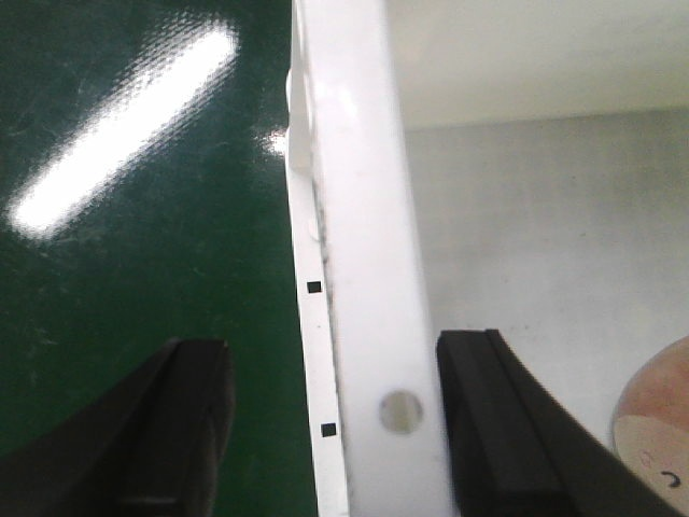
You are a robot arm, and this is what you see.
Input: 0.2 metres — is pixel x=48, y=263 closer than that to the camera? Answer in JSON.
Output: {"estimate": false}
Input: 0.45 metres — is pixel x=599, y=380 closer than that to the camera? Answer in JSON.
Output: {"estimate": true}
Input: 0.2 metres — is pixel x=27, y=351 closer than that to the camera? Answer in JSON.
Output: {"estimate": false}
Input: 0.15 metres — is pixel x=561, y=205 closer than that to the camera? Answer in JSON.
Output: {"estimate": false}
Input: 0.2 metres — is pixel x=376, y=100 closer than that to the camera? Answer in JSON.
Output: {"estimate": true}
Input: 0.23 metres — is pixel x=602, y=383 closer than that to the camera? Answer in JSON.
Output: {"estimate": false}
